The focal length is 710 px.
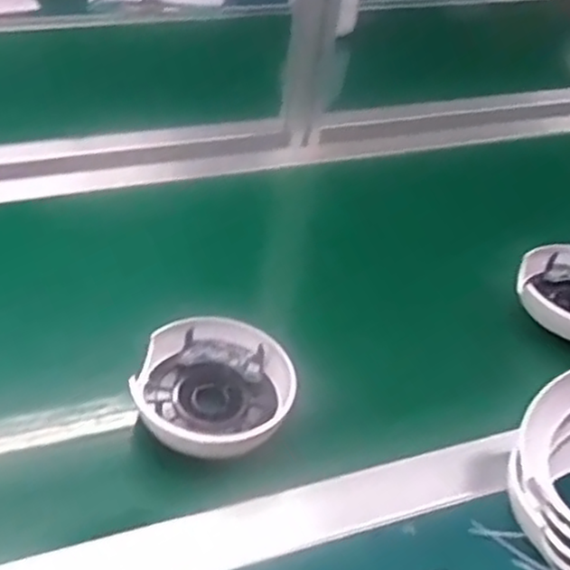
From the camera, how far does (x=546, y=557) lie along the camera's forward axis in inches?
19.12

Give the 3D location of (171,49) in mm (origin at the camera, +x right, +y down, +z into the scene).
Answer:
(-209, -433, 1251)

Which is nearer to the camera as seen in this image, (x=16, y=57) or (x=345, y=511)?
(x=345, y=511)

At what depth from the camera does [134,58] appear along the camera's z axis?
1.273 metres

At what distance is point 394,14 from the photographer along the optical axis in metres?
1.550

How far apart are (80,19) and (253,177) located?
53.4 cm

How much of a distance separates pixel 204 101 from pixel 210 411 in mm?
885

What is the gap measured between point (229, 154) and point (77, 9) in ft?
1.729

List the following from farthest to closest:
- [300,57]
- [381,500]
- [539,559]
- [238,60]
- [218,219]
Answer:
[238,60]
[218,219]
[300,57]
[381,500]
[539,559]

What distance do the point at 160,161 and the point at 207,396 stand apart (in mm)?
459

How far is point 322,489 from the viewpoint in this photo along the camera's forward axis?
541 mm

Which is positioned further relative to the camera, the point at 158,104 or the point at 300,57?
the point at 158,104

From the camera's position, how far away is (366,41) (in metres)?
1.623

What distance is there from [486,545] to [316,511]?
0.373 ft

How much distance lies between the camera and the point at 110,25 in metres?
1.221

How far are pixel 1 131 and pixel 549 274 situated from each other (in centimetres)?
106.6

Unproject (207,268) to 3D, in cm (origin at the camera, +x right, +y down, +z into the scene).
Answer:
(-11.4, -2.5, 102.1)

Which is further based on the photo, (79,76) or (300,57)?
(79,76)

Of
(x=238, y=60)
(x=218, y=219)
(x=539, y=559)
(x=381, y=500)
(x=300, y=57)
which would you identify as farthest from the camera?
(x=238, y=60)

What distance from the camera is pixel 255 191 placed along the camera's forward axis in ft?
3.062

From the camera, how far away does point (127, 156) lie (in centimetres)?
93.2

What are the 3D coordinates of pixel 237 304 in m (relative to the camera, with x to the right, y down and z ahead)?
(-0.071, 0.027, 1.022)

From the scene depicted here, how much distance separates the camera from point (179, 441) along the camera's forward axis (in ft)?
1.582
